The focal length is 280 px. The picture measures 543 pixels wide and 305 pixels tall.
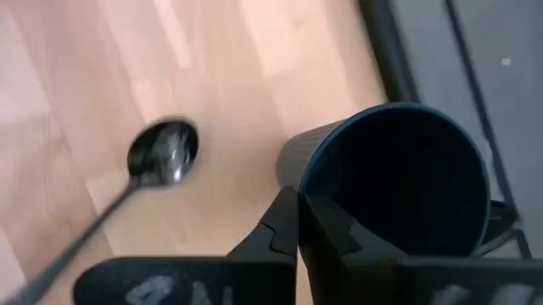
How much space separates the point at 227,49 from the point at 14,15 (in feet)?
0.422

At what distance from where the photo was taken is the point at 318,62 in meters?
0.227

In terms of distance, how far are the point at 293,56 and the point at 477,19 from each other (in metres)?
0.240

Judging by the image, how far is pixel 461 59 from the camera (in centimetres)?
29.2

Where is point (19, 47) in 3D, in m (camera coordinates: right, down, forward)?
(-0.152, -0.064, 0.166)

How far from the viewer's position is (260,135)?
0.693ft

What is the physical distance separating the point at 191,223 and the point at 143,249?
0.113 ft

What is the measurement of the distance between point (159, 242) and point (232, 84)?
12.3 cm

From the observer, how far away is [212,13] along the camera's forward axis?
20.2 cm

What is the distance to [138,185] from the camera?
18.3cm

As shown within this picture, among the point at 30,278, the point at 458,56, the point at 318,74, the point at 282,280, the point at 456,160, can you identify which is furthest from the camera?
the point at 458,56

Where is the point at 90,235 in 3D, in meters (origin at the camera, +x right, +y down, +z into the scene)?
(-0.116, 0.053, 0.176)

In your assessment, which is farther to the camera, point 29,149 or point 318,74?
point 318,74

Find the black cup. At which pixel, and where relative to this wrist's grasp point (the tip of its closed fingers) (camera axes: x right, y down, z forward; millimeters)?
(399, 186), offset (56, -1, 33)

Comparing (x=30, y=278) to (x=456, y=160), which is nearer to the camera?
(x=456, y=160)

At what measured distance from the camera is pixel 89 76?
17.7 cm

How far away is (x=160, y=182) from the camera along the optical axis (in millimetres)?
182

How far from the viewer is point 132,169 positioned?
17.7cm
